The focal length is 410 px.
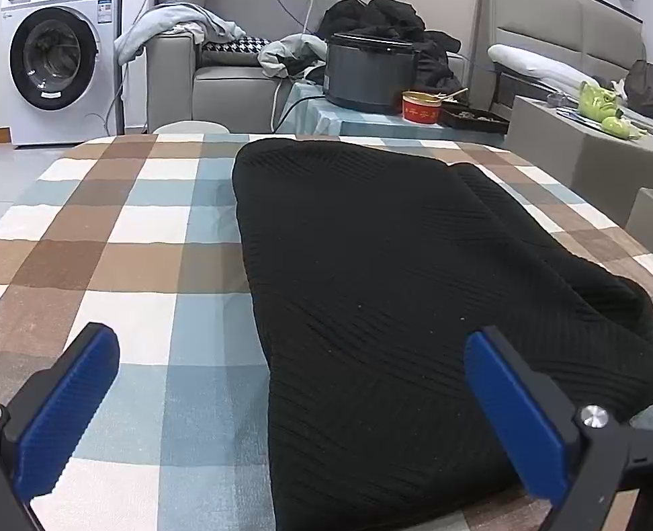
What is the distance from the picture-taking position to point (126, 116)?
1.880 metres

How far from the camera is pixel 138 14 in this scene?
157.2 centimetres

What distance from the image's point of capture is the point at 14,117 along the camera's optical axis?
65.19 inches

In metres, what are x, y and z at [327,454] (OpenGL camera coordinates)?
(0.002, -0.080, -0.163)

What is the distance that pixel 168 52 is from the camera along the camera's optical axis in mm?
1470

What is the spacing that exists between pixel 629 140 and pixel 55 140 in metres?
2.443

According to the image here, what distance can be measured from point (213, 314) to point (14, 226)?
0.781ft

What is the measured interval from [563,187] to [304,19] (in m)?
2.314

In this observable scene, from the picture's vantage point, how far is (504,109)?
254.4 centimetres

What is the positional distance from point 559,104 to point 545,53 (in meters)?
2.182

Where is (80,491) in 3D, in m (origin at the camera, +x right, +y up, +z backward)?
(-0.110, -0.112, -0.150)

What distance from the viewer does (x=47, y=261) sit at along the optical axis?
28.8 centimetres

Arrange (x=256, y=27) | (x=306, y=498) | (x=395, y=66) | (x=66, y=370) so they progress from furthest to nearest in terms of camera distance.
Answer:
(x=256, y=27) > (x=395, y=66) > (x=306, y=498) > (x=66, y=370)

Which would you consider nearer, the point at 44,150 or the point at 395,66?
the point at 395,66

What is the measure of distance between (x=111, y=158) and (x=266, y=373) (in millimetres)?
388

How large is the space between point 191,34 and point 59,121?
881 millimetres

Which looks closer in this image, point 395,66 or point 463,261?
point 463,261

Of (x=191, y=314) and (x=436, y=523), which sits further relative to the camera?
(x=191, y=314)

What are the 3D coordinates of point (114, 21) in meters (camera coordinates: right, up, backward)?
(-0.991, 1.131, -1.531)

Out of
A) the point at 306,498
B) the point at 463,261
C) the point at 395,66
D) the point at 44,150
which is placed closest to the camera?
the point at 306,498

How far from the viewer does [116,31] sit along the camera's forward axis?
1574 mm

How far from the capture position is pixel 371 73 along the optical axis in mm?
1118

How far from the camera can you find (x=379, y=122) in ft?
3.642
